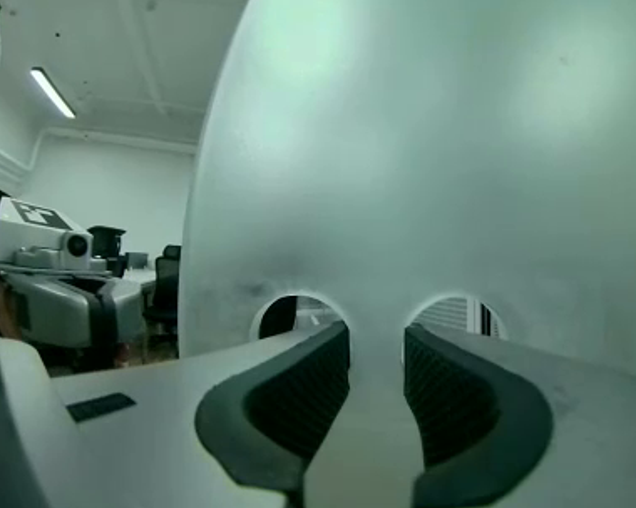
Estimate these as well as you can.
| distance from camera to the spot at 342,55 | 114 mm |
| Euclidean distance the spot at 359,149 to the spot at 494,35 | 115 mm |
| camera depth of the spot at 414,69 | 107 mm |
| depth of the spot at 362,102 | 116 mm |
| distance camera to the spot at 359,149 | 119 mm |
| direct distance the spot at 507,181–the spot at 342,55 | 117 mm |
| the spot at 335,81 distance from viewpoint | 117 mm |
